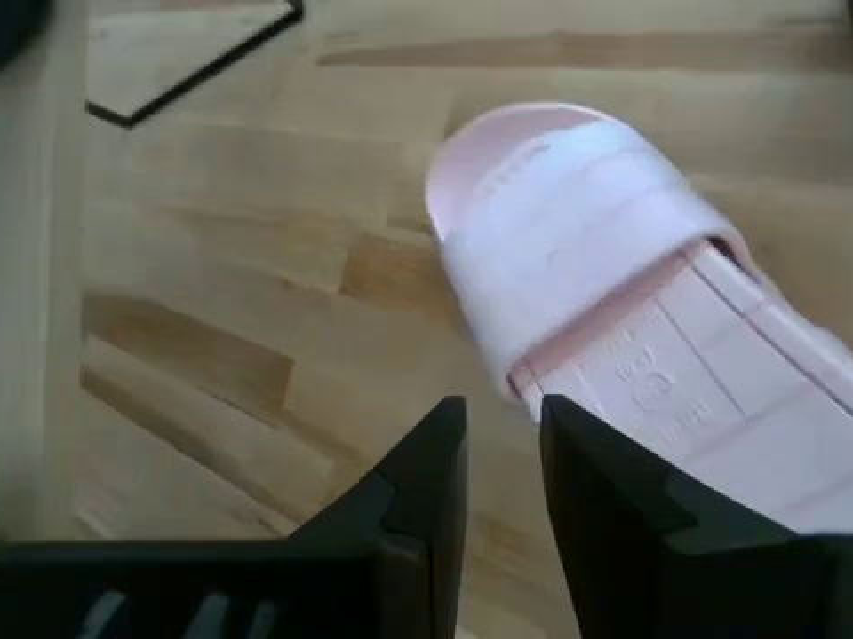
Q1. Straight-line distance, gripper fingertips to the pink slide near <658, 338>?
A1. 9.7 centimetres

